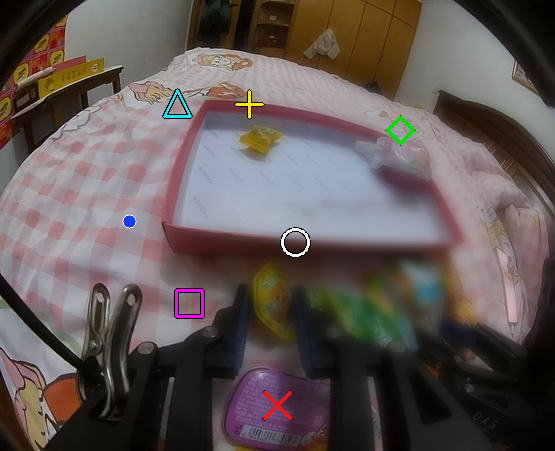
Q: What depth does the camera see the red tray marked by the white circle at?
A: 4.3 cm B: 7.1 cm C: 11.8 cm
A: C
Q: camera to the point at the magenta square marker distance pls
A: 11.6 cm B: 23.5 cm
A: A
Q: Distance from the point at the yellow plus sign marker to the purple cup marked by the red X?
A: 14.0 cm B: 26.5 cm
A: B
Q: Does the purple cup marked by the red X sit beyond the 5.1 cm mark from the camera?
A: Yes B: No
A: A
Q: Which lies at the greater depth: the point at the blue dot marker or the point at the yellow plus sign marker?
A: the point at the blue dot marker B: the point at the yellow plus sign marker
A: B
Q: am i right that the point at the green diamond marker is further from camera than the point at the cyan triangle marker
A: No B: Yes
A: B
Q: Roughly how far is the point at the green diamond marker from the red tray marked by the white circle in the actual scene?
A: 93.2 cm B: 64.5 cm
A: B
